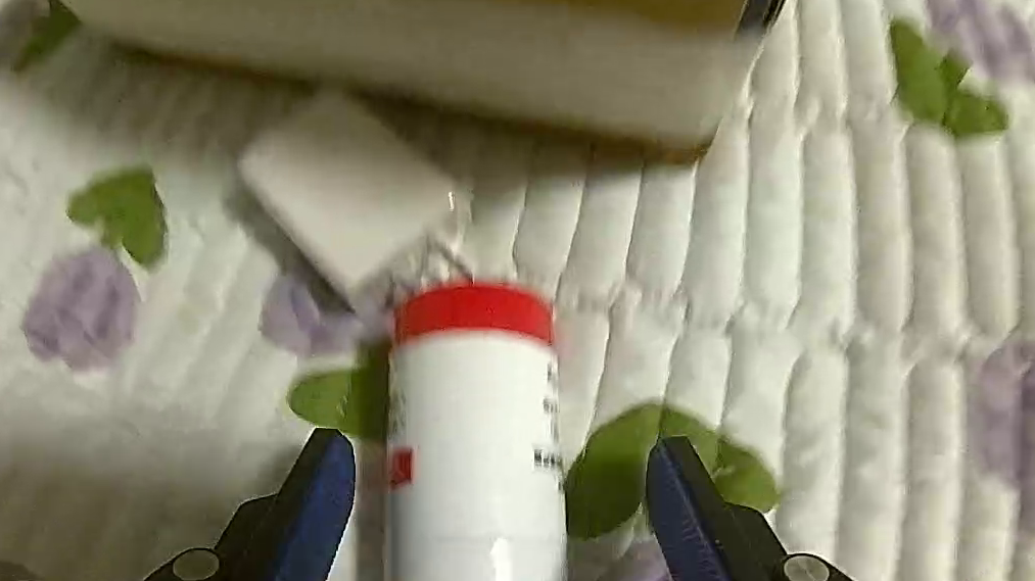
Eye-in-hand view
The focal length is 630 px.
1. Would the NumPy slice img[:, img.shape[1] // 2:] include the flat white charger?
No
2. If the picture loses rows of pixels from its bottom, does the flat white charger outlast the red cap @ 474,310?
Yes
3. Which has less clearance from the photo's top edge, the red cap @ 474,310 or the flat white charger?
The flat white charger
